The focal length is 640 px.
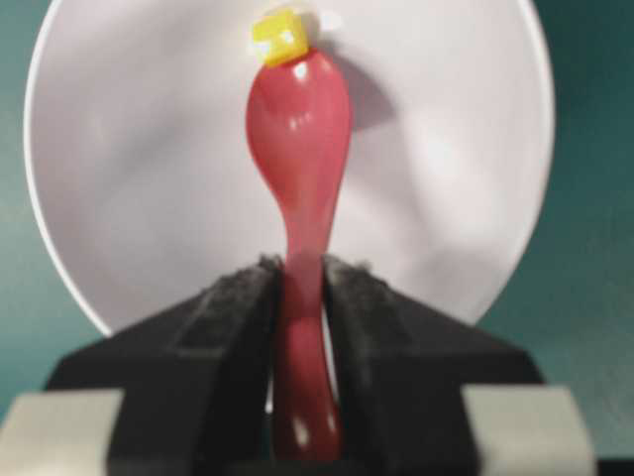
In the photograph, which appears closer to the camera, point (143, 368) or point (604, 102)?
point (143, 368)

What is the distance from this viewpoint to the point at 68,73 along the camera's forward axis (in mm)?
205

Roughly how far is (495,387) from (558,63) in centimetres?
17.3

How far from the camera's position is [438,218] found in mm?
201

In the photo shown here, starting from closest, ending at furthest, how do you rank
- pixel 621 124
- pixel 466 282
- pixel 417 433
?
pixel 417 433, pixel 466 282, pixel 621 124

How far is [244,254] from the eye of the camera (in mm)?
234

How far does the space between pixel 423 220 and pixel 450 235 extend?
0.015 m

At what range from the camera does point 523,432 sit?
7.2cm

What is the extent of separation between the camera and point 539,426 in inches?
2.86

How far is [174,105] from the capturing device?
228 mm

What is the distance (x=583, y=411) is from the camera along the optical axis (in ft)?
0.738

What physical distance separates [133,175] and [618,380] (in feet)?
0.597

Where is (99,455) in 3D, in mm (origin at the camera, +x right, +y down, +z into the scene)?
(-23, 22, 69)

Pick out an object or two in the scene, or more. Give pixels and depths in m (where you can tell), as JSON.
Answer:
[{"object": "spoon", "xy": [299, 130]}, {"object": "bowl", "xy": [120, 198], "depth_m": 0.222}, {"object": "yellow hexagonal prism block", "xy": [278, 38], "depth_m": 0.196}]

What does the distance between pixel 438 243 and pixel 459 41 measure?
0.060 meters

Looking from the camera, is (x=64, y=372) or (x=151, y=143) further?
(x=151, y=143)

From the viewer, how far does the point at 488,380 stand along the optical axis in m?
0.080

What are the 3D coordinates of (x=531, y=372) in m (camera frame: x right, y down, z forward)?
(0.028, 0.016, 0.082)
